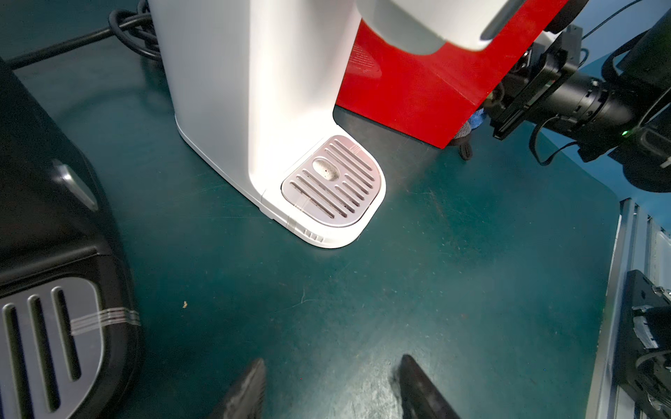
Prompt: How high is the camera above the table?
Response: The camera is at 18.3 centimetres.

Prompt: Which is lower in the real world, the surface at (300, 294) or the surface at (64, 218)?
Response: The surface at (300, 294) is lower.

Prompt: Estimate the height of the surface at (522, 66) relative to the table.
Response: Its height is 9.3 centimetres.

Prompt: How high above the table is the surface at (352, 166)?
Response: Its height is 2.0 centimetres.

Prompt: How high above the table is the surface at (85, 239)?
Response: Its height is 2.5 centimetres.

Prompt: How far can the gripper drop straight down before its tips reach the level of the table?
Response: The tips are 8.0 centimetres up.

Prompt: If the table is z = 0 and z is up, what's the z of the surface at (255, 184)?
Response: Its height is 2.1 centimetres.

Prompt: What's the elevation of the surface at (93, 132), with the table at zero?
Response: Its height is 0.0 centimetres.

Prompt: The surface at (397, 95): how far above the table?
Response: Its height is 3.5 centimetres.

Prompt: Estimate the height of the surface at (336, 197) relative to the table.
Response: Its height is 1.8 centimetres.

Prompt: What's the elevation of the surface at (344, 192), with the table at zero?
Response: It's 1.9 centimetres up.

